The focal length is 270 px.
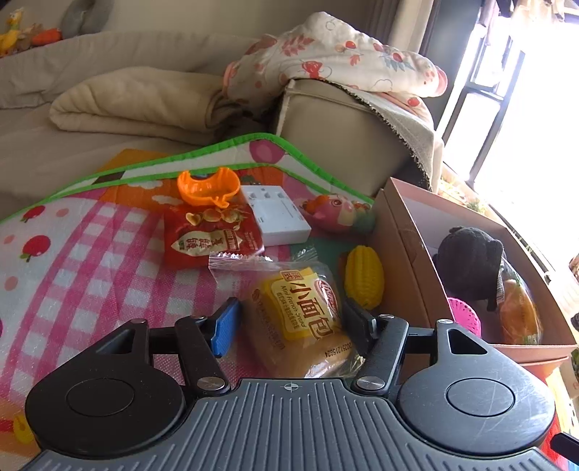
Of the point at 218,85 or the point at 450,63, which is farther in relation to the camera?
the point at 450,63

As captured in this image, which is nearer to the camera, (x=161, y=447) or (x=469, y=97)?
(x=161, y=447)

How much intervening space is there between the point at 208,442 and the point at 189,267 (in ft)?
0.532

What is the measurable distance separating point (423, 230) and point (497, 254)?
0.102 metres

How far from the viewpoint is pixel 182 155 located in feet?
1.050

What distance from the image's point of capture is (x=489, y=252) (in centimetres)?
20.4

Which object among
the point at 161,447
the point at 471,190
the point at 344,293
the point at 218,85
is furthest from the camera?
the point at 471,190

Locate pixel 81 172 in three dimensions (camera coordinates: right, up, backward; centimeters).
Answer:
(-37.8, 12.2, -37.2)

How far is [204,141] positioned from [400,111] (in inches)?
15.37

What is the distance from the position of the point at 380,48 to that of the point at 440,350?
19.23 inches

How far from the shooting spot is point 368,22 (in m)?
0.661

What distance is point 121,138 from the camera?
47.6 centimetres

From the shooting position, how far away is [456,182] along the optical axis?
234.5 cm

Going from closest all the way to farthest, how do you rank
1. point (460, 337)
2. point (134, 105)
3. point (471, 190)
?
point (460, 337) → point (134, 105) → point (471, 190)

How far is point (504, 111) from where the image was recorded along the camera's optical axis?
1.755 meters

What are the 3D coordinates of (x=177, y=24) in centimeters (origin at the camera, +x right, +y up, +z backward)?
(-47.3, 89.8, -78.7)

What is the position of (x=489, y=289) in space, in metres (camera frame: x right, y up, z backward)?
(0.189, -0.048, -0.204)

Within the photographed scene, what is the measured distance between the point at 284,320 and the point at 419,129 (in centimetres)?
31.8

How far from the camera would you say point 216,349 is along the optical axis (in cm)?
9.7

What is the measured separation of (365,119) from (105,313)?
13.99 inches

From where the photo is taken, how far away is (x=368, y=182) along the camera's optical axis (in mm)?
386

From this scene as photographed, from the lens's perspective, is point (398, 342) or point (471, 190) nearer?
point (398, 342)

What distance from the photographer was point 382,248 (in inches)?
9.34
